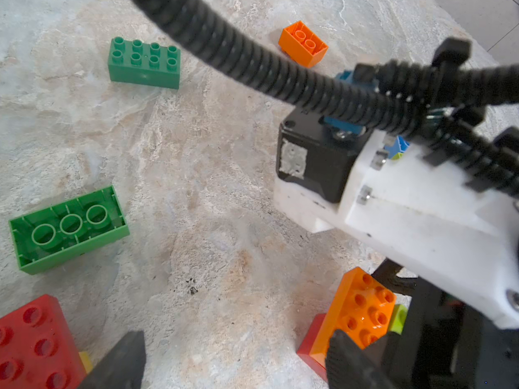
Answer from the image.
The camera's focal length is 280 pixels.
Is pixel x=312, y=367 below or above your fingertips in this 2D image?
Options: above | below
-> below
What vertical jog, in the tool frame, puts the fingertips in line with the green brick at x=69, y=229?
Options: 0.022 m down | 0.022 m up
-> 0.022 m down
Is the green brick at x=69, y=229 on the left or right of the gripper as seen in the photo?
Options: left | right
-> left
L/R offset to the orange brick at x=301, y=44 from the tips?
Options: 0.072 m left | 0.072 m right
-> 0.072 m right
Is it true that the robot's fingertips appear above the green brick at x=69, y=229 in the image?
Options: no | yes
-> no
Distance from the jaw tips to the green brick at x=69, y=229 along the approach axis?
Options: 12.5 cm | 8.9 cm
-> 8.9 cm
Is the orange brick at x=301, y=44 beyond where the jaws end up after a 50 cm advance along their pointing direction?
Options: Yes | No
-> No
